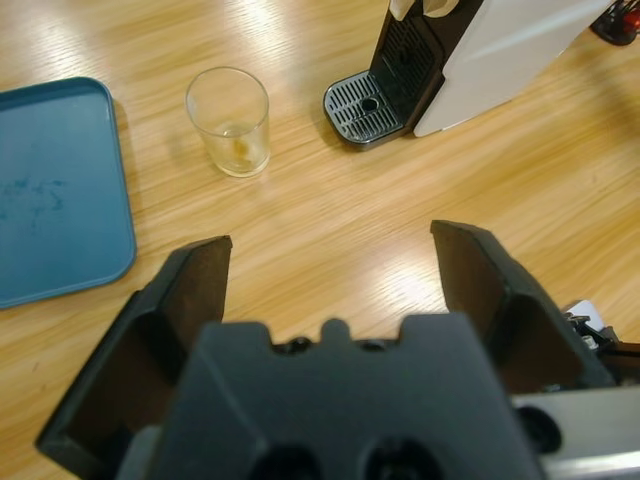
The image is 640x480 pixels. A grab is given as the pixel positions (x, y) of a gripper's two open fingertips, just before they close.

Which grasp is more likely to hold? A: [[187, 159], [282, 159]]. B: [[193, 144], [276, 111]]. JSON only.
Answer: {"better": "B", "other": "slips"}

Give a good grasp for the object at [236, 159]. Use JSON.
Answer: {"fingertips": [[185, 128], [277, 110]]}

